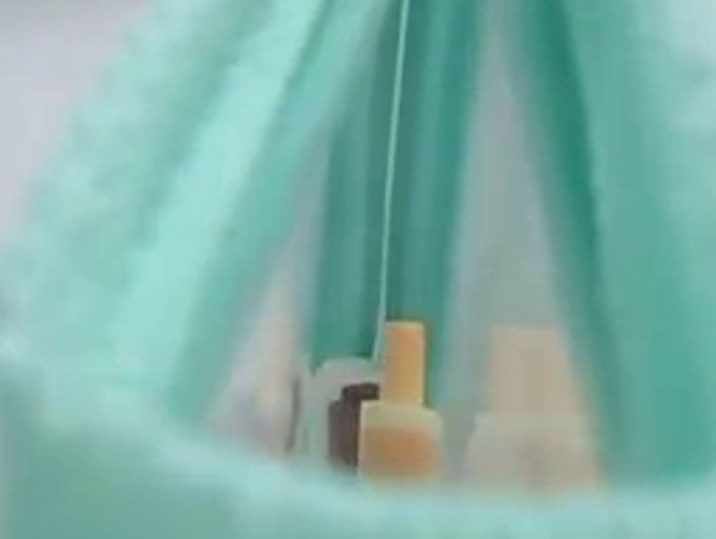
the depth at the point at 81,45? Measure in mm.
About 443mm

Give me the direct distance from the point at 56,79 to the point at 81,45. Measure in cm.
About 2.2cm

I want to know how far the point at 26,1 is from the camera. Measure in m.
About 0.463m

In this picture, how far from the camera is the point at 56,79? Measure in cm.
About 42.7cm

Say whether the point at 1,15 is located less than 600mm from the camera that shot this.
Yes

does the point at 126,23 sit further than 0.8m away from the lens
No

